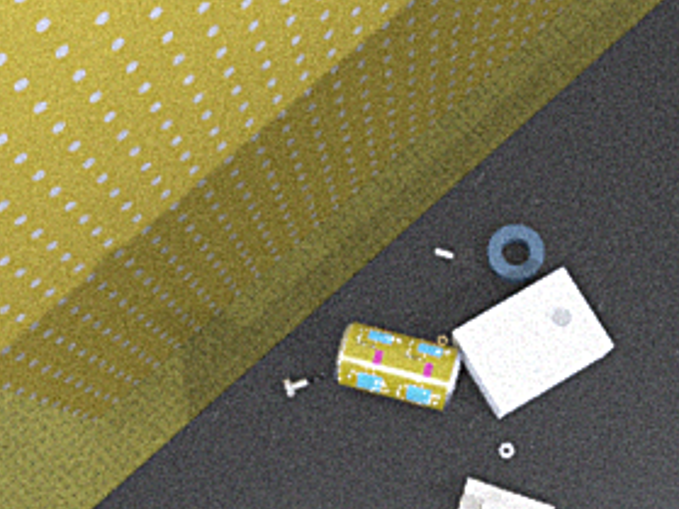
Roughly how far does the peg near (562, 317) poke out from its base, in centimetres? 1
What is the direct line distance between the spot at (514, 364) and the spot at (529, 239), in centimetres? 15
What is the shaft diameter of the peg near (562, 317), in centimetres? 2
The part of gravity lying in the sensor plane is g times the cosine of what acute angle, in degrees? 73
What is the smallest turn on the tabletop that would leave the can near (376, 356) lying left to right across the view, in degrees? 16
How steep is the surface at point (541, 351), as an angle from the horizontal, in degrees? 0
